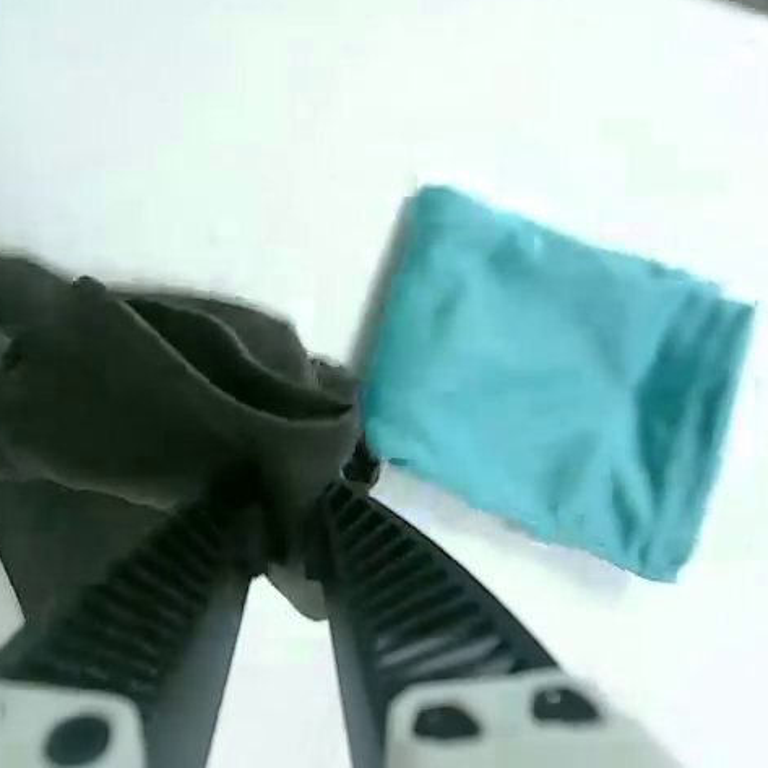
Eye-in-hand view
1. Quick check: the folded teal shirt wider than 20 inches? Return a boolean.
False
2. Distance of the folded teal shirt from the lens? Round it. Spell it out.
Thirteen inches.
